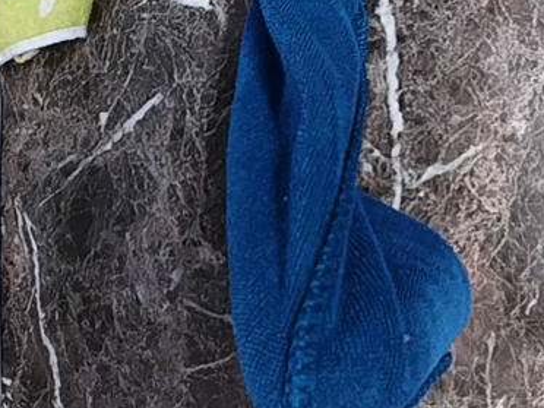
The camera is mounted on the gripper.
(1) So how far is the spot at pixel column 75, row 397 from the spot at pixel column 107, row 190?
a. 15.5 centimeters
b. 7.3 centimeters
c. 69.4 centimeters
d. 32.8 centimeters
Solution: a
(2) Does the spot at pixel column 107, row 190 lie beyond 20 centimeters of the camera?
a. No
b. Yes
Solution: b
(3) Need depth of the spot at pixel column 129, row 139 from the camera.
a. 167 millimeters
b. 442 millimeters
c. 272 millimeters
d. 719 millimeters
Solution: c
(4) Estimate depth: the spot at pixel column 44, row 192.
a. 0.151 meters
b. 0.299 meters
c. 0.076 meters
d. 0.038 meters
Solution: b
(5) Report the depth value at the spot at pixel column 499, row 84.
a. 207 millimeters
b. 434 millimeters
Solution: a
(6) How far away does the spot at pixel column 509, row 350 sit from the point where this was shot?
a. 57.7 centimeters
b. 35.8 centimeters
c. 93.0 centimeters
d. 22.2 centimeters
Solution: d
